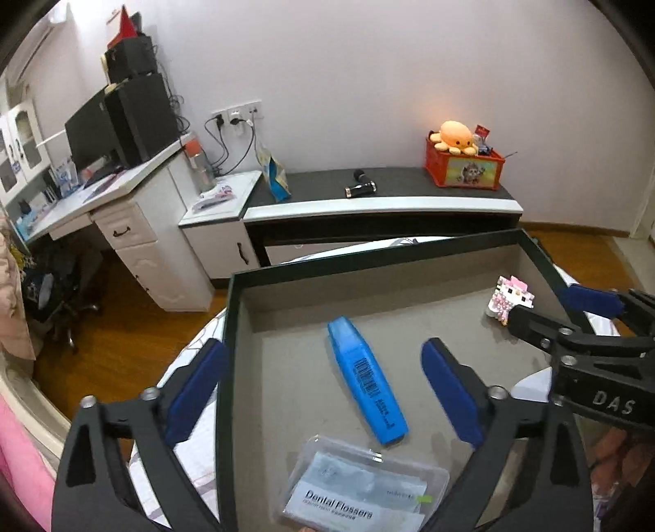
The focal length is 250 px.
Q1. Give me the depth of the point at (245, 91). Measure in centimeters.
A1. It's 86.7 cm away.

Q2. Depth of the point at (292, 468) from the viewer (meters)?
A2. 0.133 m or so.

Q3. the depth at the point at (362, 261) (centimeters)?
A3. Estimated at 20.0 cm.

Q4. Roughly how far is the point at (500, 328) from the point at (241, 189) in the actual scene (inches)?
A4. They're about 41.9 in apart.

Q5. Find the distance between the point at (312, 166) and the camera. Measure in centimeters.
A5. About 113.3 cm from the camera.

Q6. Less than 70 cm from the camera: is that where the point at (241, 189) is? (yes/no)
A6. no

